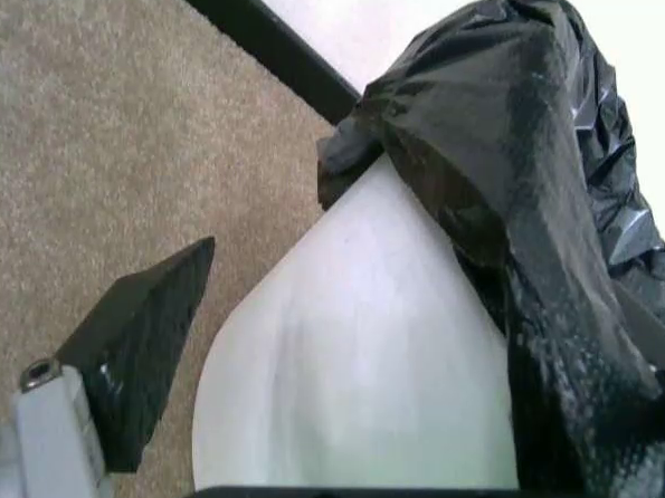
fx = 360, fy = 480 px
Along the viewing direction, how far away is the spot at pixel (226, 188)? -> 0.371m
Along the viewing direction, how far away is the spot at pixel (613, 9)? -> 0.377m
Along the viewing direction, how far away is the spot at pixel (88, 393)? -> 0.069m
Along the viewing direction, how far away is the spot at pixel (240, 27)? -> 0.415m
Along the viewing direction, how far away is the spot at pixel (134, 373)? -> 0.080m
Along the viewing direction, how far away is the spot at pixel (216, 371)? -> 0.261m
